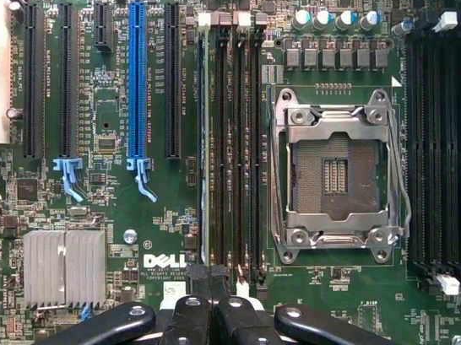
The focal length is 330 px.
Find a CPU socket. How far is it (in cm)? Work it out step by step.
Position in the image: (333, 193)
Edges: (335, 106), (336, 248)
Size in the image = √((336 − 335)² + (248 − 106)²) = 142 px
Physical size ≈ 8.3 cm
Distance from the camera = focal length × physical size / size in the image = 330 × 8.3 / 142 = 19.3 cm
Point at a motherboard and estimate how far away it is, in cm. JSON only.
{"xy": [169, 106], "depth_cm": 19.1}
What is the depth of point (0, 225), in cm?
19.7
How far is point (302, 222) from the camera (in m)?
0.192
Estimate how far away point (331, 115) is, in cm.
19.3
